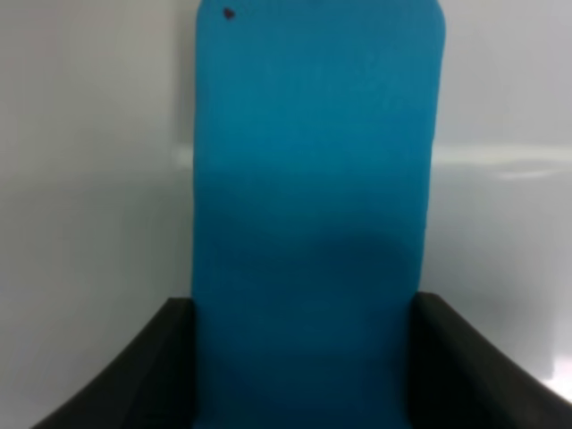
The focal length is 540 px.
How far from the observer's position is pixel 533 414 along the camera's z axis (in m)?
0.075

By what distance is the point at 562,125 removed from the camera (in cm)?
12.1

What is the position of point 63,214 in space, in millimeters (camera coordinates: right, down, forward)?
(-51, -1, 127)

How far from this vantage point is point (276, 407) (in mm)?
114

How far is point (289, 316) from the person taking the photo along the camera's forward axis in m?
0.111

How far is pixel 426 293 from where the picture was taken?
119 mm

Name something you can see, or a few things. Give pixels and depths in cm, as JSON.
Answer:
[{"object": "eraser", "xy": [314, 206], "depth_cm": 10.8}]

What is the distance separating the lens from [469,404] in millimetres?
87

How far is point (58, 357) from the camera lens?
0.128 meters

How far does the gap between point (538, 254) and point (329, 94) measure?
6.0 cm

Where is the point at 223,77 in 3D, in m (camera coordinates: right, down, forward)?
(-0.012, -0.027, 0.105)

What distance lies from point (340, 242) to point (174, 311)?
0.120ft

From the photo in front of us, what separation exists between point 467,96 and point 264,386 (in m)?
0.078

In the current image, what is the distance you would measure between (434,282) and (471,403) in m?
0.041

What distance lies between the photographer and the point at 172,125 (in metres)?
0.124
